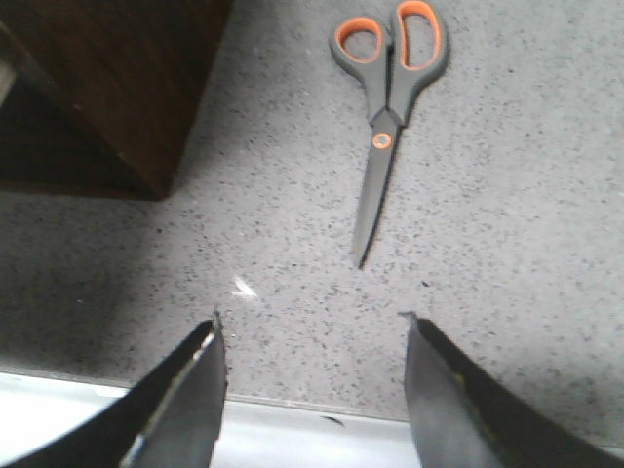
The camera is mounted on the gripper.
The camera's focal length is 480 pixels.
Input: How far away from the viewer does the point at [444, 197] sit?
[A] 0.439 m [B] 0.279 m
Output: B
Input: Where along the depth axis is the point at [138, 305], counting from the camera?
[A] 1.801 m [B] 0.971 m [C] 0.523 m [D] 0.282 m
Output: D
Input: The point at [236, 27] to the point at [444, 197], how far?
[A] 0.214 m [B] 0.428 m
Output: A
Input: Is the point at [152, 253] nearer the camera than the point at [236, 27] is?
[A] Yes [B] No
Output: A
